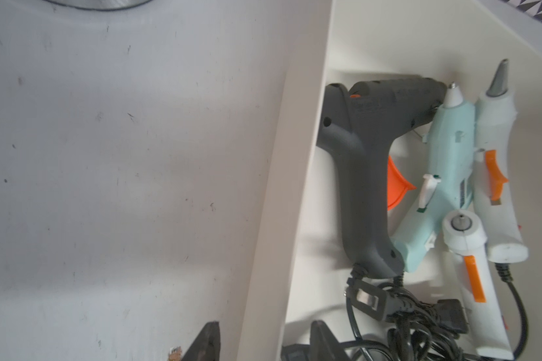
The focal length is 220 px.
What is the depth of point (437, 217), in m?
0.181
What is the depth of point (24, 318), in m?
0.122
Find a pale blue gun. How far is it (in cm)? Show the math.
Location: (445, 194)
Opposite edges: (412, 271), (471, 104)
Span in the image = sqrt((471 - 412)**2 + (271 - 104)**2) = 177 px
Actual span ~ 13.9 cm
Depth = focal length * actual span / span in the image = 220 * 13.9 / 177 = 17.3 cm
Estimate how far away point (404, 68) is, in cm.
20.0
